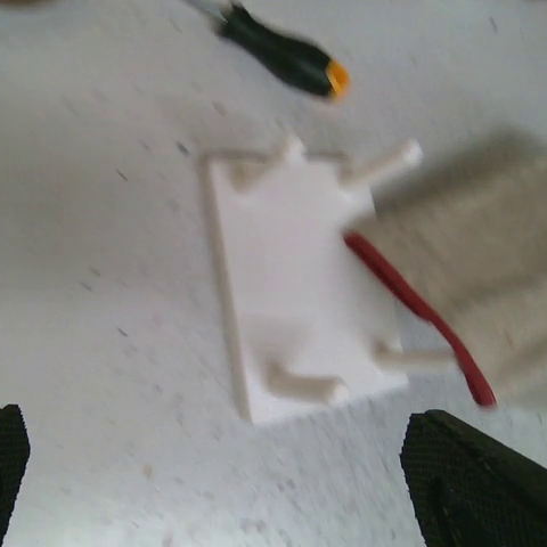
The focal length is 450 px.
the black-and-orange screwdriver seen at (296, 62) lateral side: right
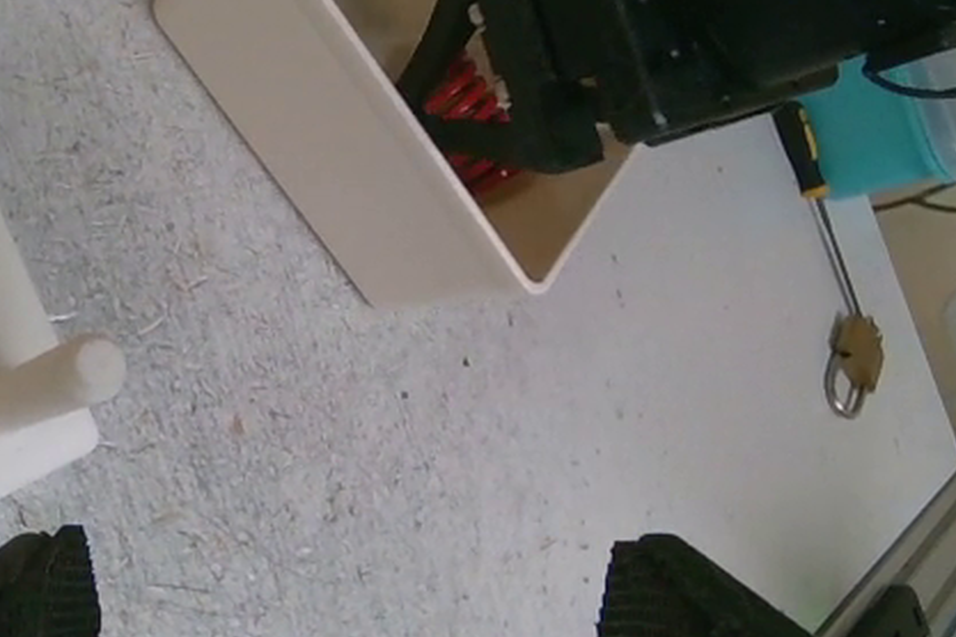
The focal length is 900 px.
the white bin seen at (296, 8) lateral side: left
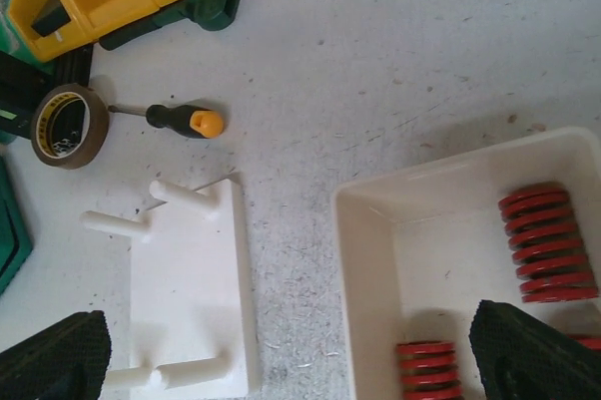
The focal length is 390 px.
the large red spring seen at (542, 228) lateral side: right
